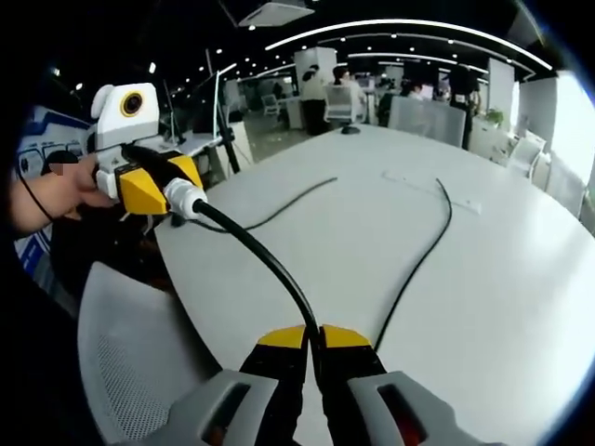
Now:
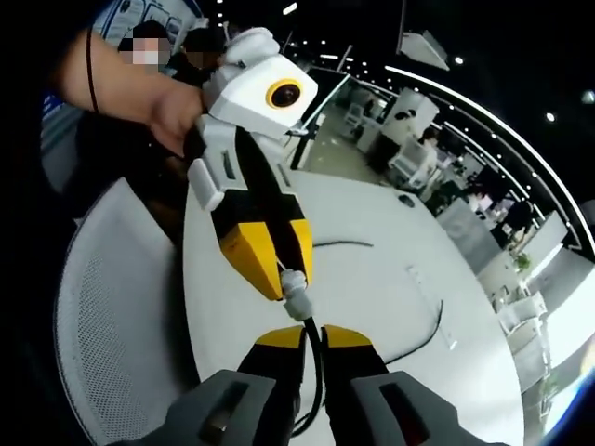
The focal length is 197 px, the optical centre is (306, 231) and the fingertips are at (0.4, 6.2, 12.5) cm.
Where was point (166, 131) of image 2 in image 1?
[88, 190]
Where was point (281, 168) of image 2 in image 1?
[161, 145]
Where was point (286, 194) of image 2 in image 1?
[164, 152]
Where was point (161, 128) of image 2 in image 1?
[86, 192]
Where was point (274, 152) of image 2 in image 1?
[153, 142]
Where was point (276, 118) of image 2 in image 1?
[137, 121]
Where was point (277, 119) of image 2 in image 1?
[138, 121]
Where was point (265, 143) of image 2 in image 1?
[144, 142]
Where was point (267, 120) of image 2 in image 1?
[132, 126]
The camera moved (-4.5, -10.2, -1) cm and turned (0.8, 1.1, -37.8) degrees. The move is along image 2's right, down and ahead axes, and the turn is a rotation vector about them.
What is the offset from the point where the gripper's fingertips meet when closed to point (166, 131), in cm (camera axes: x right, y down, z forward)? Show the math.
Same point in image 1: (88, 190)
Lens distortion: too large to triangulate
Depth ≈ 13.1 cm
Right of the camera ≈ -12.9 cm
Down from the camera ≈ -9.3 cm
Offset = (right, down, depth) - fingertips = (-12.9, -9.3, 13.1) - (0.4, 6.2, 12.5) = (-13.3, -15.5, 0.6) cm
Is that point where the fingertips would close? no
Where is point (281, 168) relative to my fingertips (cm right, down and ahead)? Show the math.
Same point in image 1: (161, 145)
Lens distortion: too large to triangulate
Depth ≈ 15.9 cm
Right of the camera ≈ -2.1 cm
Down from the camera ≈ -5.3 cm
Offset = (right, down, depth) - fingertips = (-2.1, -5.3, 15.9) - (0.4, 6.2, 12.5) = (-2.5, -11.5, 3.4) cm
Is that point where the fingertips would close? no
